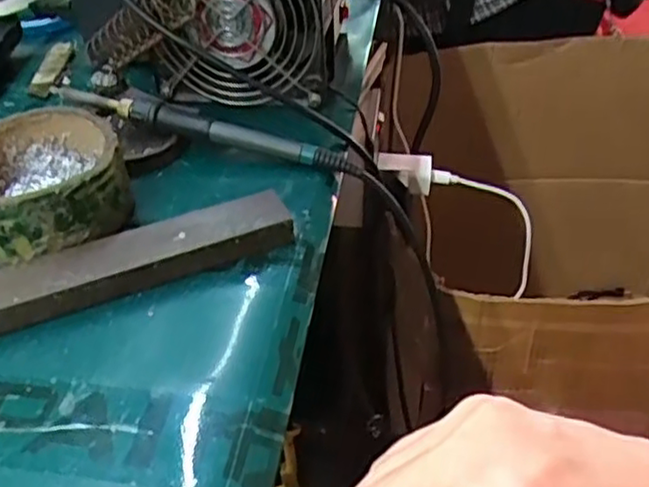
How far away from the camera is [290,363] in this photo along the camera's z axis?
31.4cm

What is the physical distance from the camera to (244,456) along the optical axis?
0.274 m

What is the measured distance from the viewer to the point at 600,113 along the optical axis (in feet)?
3.308

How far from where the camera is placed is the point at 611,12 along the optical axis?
95.3cm

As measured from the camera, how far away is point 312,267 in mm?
356

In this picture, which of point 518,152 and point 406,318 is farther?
point 518,152

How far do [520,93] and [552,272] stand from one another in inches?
12.99

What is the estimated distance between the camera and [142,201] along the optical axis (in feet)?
1.313

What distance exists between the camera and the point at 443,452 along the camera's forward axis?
0.611 ft

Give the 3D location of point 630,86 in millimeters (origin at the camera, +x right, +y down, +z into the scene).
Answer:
(418, -215, 955)

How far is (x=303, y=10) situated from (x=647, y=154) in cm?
85.4

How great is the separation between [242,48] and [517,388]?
0.414 meters

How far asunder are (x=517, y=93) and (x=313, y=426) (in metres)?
0.527

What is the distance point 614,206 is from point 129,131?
2.745ft

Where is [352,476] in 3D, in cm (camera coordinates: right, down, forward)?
(3.7, 31.2, 92.6)

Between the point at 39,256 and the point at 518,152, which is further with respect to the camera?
the point at 518,152

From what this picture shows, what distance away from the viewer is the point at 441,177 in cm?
58.9

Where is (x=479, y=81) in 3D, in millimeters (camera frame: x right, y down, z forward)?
(206, -215, 924)

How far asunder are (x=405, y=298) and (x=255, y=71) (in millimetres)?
284

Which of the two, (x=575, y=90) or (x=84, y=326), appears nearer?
(x=84, y=326)

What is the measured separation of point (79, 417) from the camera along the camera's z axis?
287 millimetres

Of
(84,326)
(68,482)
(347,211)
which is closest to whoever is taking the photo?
(68,482)

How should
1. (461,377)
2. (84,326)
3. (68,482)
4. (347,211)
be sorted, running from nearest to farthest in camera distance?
(68,482) < (84,326) < (347,211) < (461,377)
